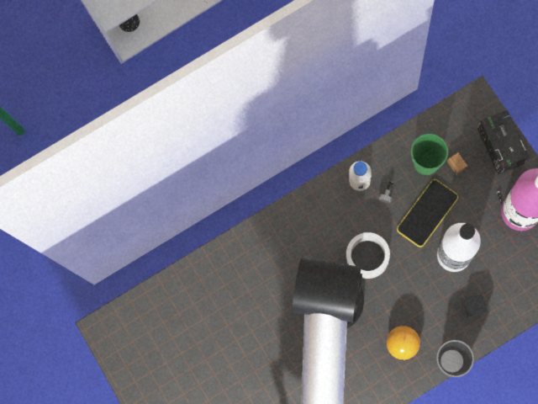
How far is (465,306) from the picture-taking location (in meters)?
2.489

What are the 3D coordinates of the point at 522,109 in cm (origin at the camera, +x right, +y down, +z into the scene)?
(74.5, -27.0, 332.3)

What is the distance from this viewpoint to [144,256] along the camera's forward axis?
130.49 inches

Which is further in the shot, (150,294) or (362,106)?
(362,106)

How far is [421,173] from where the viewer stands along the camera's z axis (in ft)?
8.439

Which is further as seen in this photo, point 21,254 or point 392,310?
point 21,254

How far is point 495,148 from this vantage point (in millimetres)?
2507

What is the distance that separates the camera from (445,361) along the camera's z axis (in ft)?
8.151

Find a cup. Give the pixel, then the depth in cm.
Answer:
(429, 153), 258.3 cm

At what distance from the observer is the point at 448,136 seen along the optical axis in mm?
2592

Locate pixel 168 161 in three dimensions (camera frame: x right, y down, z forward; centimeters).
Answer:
(-23.6, -9.6, 265.2)

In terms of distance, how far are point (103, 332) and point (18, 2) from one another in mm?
1376

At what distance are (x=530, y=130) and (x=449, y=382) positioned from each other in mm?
771

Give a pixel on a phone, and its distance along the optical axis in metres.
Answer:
(427,213), 2.550 metres

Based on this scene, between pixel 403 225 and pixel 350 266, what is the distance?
0.531 meters

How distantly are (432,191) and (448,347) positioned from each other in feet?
1.163

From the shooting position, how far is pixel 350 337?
2514 mm

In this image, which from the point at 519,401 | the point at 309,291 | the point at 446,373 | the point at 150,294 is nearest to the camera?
the point at 309,291

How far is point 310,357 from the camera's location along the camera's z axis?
2069 millimetres
